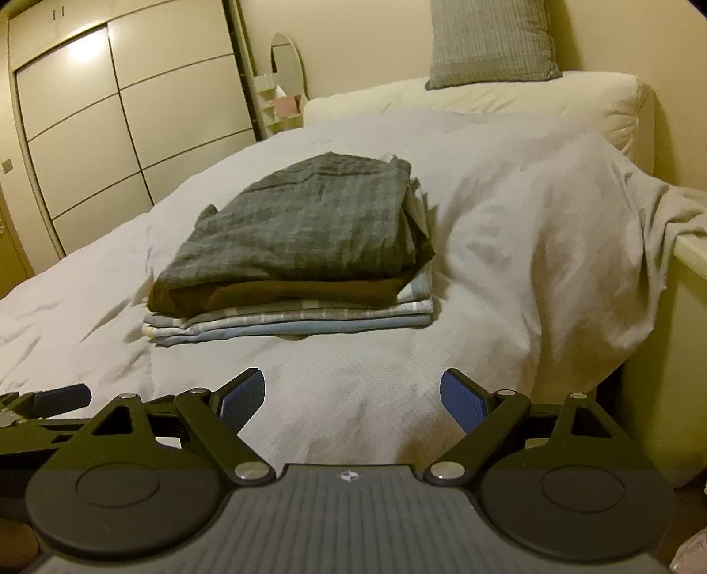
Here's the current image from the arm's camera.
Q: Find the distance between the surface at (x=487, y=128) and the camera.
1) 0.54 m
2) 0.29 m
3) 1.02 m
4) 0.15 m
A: 1
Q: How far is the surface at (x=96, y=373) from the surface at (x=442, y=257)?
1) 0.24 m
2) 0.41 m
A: 2
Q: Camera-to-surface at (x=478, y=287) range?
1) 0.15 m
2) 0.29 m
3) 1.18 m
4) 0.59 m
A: 2
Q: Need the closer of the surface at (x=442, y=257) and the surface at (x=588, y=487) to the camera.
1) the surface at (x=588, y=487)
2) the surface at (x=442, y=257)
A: 1
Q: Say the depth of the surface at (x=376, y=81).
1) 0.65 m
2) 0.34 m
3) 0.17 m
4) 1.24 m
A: 4
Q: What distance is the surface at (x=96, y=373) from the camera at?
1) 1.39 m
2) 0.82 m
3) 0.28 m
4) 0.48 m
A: 3
